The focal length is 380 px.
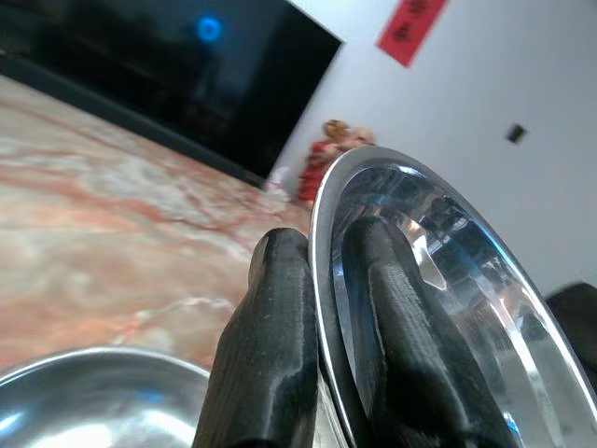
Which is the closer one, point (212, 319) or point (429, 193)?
point (429, 193)

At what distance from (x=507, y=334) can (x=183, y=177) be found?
0.620 m

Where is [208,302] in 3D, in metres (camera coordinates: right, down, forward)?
(-0.095, 0.083, 0.389)

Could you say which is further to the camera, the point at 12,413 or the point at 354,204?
the point at 12,413

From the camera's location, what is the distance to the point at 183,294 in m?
0.379

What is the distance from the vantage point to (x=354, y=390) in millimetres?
65

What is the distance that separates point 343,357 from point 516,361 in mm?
141

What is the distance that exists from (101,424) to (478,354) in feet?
0.656

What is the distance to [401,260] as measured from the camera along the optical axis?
0.076 meters

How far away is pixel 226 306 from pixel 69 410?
20.6 centimetres

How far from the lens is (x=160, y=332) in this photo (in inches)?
12.44

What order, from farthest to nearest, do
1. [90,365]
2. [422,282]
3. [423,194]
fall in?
[90,365], [423,194], [422,282]

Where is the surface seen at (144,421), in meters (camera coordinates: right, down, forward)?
(-0.090, 0.115, 0.215)

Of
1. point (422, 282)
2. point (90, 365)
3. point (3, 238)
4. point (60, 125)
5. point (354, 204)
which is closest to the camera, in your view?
point (422, 282)

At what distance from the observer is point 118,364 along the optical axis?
22.2cm

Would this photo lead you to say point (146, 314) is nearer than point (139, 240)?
Yes

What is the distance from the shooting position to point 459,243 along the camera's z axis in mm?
180

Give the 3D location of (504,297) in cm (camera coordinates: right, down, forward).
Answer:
(9.8, 3.6, 17.7)

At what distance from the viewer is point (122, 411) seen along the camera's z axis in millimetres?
211

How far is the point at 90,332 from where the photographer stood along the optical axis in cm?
27.8

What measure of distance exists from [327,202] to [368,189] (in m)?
0.048

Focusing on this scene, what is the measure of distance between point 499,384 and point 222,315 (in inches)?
10.88

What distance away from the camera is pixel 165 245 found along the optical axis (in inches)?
17.58
